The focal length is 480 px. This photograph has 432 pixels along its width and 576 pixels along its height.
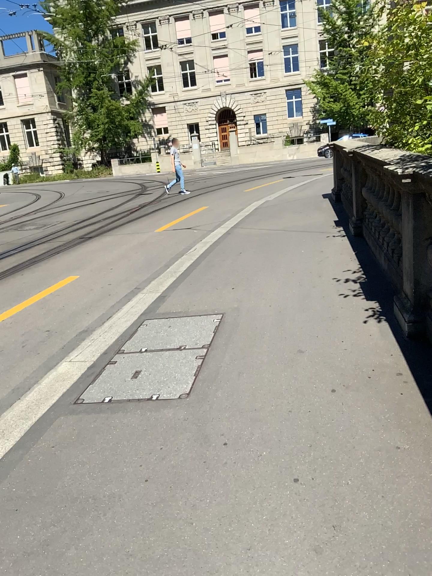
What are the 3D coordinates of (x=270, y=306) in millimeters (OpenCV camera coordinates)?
(436, 162, 3955)

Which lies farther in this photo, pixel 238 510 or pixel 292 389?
pixel 292 389

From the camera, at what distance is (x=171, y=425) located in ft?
8.17

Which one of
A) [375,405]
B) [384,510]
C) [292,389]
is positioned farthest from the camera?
[292,389]

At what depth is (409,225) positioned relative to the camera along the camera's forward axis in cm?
308

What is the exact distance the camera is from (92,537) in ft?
5.95

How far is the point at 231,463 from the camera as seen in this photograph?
2119mm

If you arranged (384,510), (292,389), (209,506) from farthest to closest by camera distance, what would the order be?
(292,389) → (209,506) → (384,510)

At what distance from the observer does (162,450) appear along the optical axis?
229 centimetres

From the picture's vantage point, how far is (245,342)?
336 centimetres

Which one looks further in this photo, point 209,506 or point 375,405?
point 375,405

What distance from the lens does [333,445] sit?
2.14m

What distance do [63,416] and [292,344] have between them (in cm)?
150

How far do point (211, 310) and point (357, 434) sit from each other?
2.05m

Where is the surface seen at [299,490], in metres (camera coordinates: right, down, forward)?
(0.32, 0.80, 1.90)

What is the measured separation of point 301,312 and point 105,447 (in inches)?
75.1

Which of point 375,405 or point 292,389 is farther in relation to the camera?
point 292,389

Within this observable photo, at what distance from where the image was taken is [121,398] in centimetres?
287

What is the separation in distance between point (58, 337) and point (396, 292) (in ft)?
9.29

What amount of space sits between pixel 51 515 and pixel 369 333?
220cm

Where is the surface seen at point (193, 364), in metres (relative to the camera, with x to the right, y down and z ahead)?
(-0.15, 0.51, 3.16)

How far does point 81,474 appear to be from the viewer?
219 centimetres

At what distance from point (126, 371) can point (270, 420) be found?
1.21m
